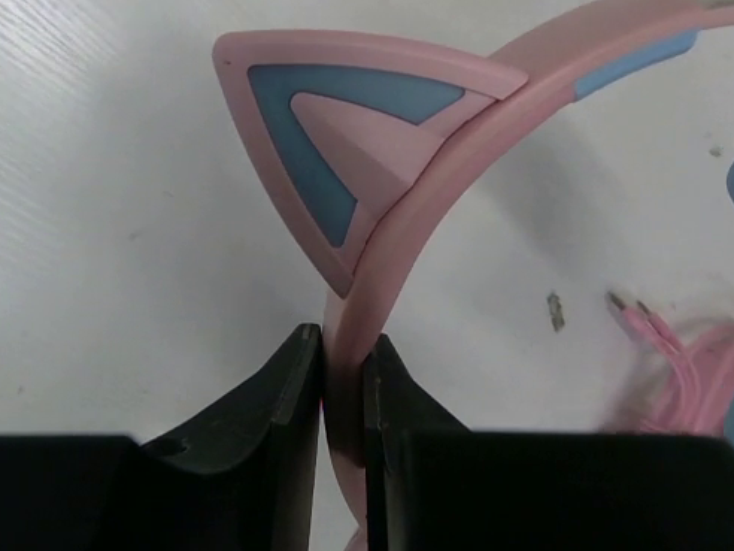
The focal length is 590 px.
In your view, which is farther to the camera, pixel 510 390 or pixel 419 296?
pixel 510 390

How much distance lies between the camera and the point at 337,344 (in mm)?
123

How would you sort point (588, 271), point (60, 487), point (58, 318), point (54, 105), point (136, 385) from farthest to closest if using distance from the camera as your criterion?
point (588, 271) → point (136, 385) → point (58, 318) → point (54, 105) → point (60, 487)

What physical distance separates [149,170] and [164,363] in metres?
0.10

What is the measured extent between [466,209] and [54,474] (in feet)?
1.11

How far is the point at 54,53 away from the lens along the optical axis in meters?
0.26

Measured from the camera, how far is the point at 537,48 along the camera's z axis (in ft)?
0.34

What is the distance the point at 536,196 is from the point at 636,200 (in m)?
0.09

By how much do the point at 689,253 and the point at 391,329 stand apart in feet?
0.81

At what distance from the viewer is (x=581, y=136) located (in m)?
0.37

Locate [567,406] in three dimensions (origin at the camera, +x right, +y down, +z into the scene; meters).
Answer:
(0.151, 0.099, 0.439)

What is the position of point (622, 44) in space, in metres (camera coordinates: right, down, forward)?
(0.043, -0.039, 0.098)

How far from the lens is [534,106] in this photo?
100 millimetres

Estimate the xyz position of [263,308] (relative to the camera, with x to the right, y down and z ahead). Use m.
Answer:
(-0.058, 0.018, 0.329)

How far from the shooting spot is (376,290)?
0.381 ft

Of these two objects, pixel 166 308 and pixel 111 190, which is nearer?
pixel 111 190

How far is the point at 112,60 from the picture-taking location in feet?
0.87

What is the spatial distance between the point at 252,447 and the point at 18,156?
249 mm

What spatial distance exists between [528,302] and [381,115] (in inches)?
12.49

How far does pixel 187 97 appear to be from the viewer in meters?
0.28

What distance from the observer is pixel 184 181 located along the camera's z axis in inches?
11.57

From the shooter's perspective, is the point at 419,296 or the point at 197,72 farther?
the point at 419,296

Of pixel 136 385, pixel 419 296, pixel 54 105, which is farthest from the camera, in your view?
pixel 419 296
